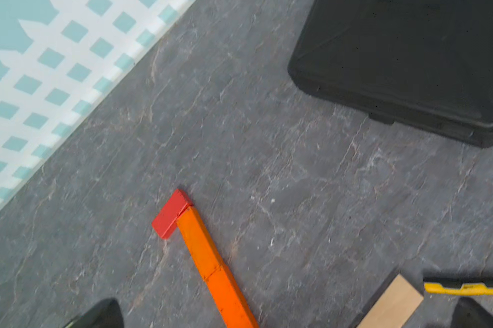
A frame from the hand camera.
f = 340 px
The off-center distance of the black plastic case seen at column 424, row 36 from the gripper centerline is 13.7 centimeters to the right.
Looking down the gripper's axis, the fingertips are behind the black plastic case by 28.9 centimeters.
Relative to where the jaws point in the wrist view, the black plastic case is 1.8 centimeters up.
